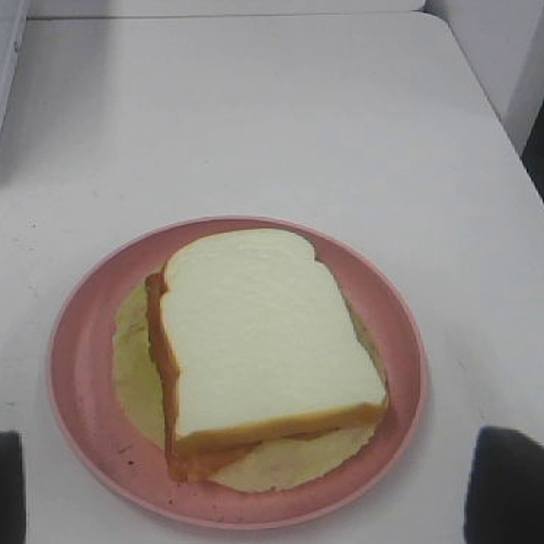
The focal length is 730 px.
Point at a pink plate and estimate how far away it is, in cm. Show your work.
Position in the image: (120, 456)
Edge pixels: (50, 373), (425, 373)
Size in pixels = 425 - 50 = 375 px
Physical size ≈ 20.3 cm
Distance from the camera = focal length · physical size / size in pixels = 730 · 20.3 / 375 = 39.5 cm
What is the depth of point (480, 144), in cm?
57.1
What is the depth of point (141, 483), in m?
0.369
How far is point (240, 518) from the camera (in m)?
0.355
